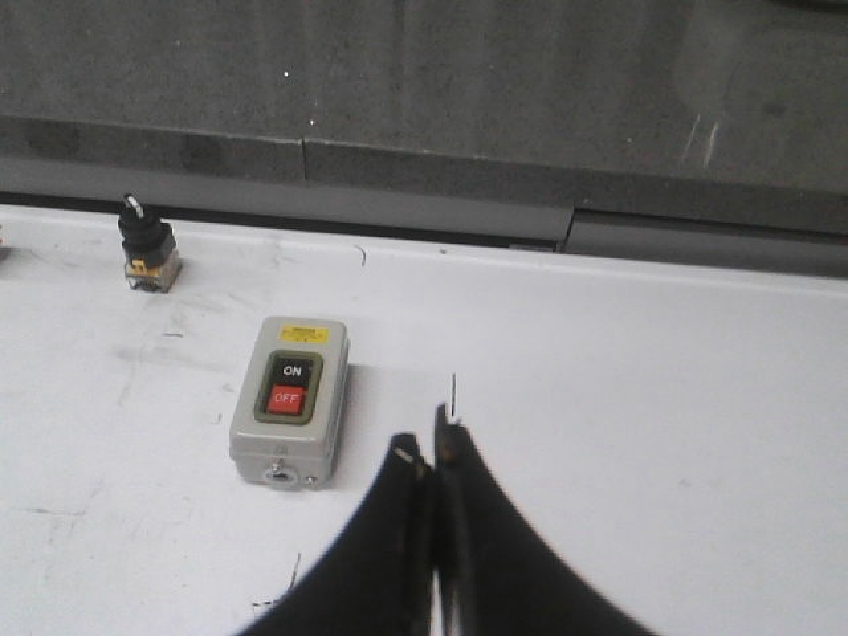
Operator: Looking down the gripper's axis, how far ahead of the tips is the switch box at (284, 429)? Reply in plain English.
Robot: 21.8 centimetres along the approach axis.
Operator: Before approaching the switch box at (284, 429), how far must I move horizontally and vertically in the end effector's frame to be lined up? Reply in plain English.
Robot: Go 8.0 centimetres left and 12.3 centimetres down.
